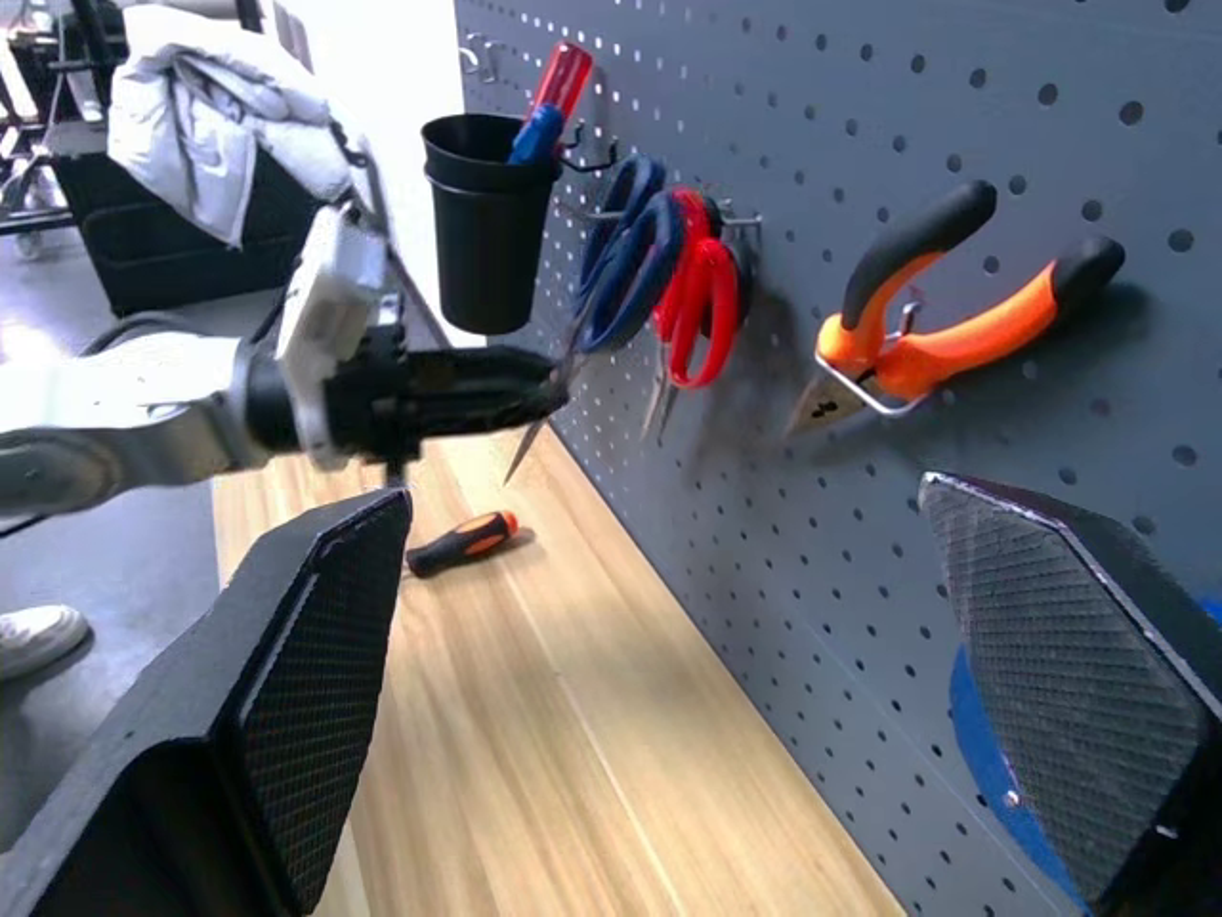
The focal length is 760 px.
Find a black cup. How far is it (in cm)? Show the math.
Position in the image: (485, 220)
Endpoints: (436, 229), (544, 217)
Size in pixels = √((544 - 436)² + (229 - 217)²) = 109 px
Real size ≈ 6.8 cm
Distance from the camera = focal length · real size / size in pixels = 760 · 6.8 / 109 = 47.4 cm
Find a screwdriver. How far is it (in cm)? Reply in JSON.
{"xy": [463, 543], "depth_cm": 54.7}
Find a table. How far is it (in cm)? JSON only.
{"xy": [571, 767], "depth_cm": 42.0}
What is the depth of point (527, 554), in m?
0.55
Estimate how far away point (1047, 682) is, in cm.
7.8
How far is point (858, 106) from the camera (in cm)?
26.2
